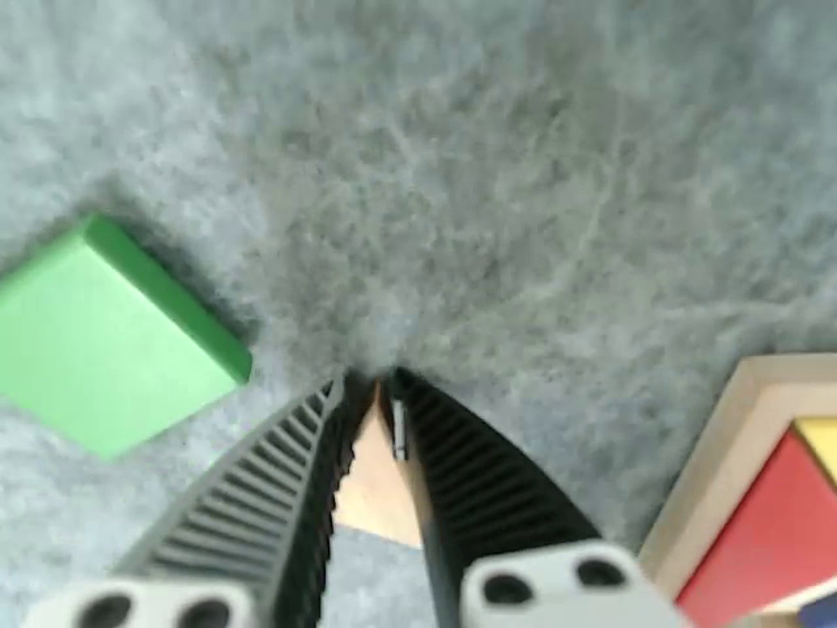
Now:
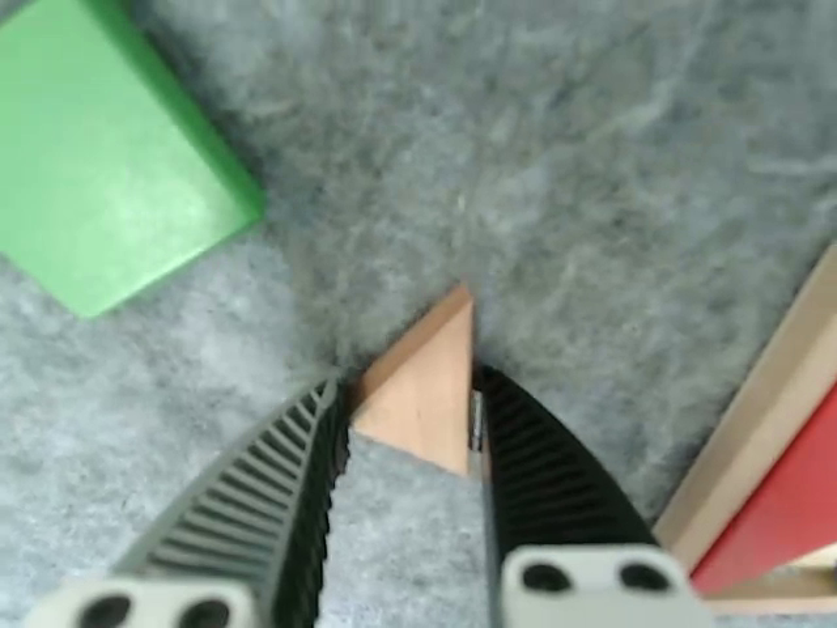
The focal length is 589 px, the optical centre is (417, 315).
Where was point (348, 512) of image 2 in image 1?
[343, 583]
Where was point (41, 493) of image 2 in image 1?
[72, 580]
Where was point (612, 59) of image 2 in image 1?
[530, 242]
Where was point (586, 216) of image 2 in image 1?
[524, 352]
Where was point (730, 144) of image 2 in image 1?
[639, 294]
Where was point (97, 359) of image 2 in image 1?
[116, 477]
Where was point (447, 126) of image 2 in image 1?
[399, 295]
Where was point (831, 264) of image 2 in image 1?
[740, 381]
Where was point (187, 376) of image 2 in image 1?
hidden
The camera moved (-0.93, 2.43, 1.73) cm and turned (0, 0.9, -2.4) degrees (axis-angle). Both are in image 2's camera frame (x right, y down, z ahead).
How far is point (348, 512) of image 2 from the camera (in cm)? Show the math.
Same point in image 1: (343, 583)
Lens distortion: small
With the camera's turn undone = (343, 583) rotated by (0, -0.9, 2.4) degrees = (322, 580)
Shift in y = 580 − 512 = 68 px
Pixels from centre = 580 − 315 = 265 px
Depth = (focal length × move down − pixels from centre × move ahead) ÷ shift = (589 × 2.43 − 265 × 1.73) ÷ 68 = (1431.27 − 458.45) ÷ 68 = 972.82 ÷ 68 = 14.3 cm
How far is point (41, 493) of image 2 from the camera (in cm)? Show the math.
Same point in image 1: (72, 580)
Lens distortion: small
With the camera's turn undone = (72, 580) rotated by (0, -0.9, 2.4) degrees = (49, 568)
Shift in y = 568 − 493 = 75 px
Pixels from centre = 568 − 315 = 253 px
Depth = (focal length × move down − pixels from centre × move ahead) ÷ shift = (589 × 2.43 − 253 × 1.73) ÷ 75 = (1431.27 − 437.69) ÷ 75 = 993.58 ÷ 75 = 13.2 cm
